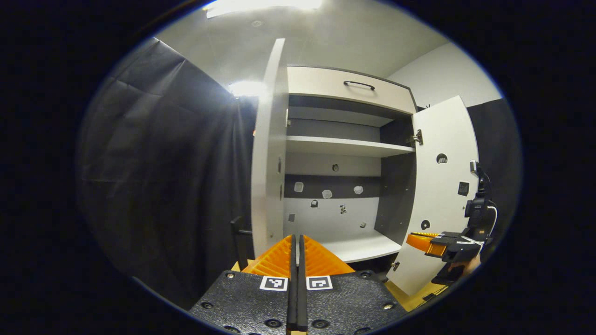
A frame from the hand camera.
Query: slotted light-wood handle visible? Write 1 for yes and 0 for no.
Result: 0
Query: Point to a dark bar handle. If it isn't there, say "None".
Result: 359,85
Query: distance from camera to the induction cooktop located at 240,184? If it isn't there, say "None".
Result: None
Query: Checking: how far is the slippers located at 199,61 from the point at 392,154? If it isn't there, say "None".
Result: None
